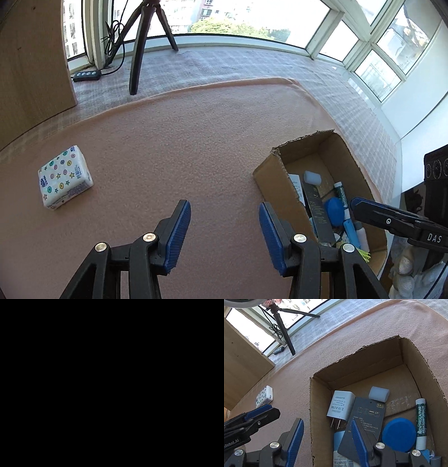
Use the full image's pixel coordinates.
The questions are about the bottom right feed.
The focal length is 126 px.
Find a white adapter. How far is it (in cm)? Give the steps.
Location: (341, 404)
Edge pixels: (329, 405), (350, 412)
Size in the image = √((350 − 329)² + (412 − 405)²) = 22 px
True size ≈ 3.6 cm
Distance = focal length × true size / size in the image = 126 × 3.6 / 22 = 20.6 cm
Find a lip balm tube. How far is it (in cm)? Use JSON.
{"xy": [420, 421], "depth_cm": 12.8}
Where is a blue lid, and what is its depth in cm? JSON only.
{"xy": [398, 434], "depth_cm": 13.8}
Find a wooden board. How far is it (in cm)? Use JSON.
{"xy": [225, 354], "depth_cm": 38.9}
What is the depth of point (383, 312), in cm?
26.8
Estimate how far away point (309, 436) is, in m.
0.244
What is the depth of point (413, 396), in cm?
15.8
